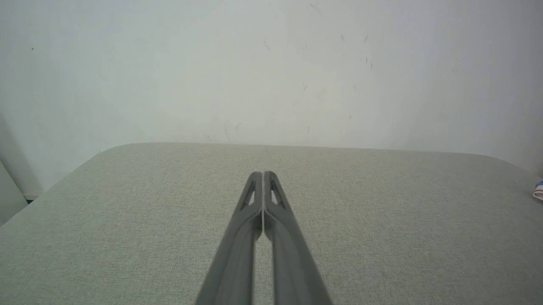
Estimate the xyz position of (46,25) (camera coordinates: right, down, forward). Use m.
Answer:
(-0.571, -0.311, 0.497)

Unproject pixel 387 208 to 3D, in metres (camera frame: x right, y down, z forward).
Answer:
(0.173, 0.092, 0.306)

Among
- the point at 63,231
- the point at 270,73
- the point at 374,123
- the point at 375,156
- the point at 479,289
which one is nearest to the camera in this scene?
the point at 479,289

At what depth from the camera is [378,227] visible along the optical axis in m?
0.274

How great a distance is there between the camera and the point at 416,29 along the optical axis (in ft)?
1.768

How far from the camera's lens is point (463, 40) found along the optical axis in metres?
0.555

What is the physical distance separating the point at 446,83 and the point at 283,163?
0.590m

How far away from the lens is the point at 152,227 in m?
0.265

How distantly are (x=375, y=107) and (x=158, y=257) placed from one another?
0.660 meters

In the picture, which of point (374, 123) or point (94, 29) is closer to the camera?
point (94, 29)

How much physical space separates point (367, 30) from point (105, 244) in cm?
68.5

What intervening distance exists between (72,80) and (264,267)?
726mm

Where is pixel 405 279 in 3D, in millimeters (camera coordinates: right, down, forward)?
(146, 144, 218)

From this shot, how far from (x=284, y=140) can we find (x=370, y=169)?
328 mm

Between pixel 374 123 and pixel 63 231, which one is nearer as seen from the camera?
pixel 63 231

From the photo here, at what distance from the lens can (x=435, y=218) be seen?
289 mm

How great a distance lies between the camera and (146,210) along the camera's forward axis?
11.56 inches

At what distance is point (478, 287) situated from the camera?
21.1 cm

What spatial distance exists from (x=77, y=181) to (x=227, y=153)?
0.283 m

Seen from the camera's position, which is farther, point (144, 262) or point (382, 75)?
point (382, 75)

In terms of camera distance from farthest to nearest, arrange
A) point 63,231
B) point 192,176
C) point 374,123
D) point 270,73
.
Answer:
point 374,123, point 270,73, point 192,176, point 63,231

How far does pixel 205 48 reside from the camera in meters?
0.546

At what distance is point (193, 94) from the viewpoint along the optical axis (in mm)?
604
